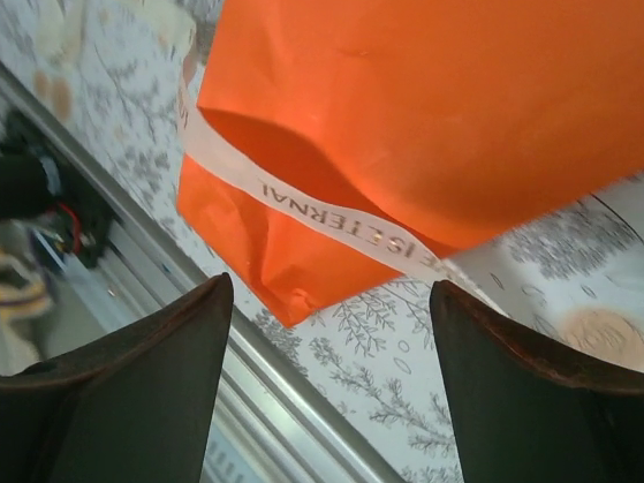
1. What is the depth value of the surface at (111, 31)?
351 mm.
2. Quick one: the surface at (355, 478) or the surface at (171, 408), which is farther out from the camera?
The surface at (355, 478).
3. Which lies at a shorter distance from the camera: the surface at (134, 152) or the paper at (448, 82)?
The paper at (448, 82).
